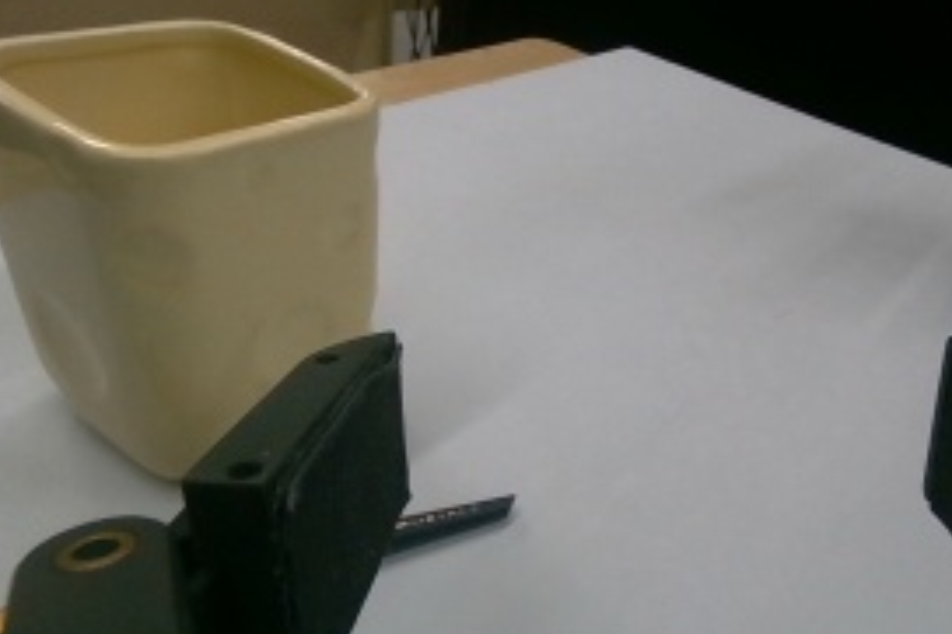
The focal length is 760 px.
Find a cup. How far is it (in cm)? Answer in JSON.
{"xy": [176, 190], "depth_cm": 17.2}
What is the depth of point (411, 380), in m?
0.294
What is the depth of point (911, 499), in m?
0.293
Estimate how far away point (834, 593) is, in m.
0.249
